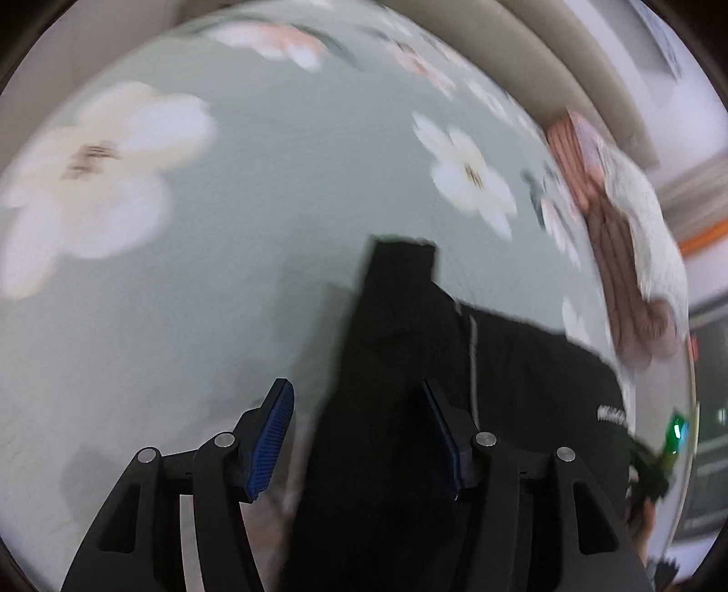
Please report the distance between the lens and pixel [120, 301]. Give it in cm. 10.3 cm
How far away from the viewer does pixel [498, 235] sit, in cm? 28.4 cm
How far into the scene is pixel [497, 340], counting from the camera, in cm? 19.3 cm
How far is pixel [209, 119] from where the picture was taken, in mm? 152 mm
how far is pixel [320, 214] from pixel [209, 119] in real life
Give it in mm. 120 mm
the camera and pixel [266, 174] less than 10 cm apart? no
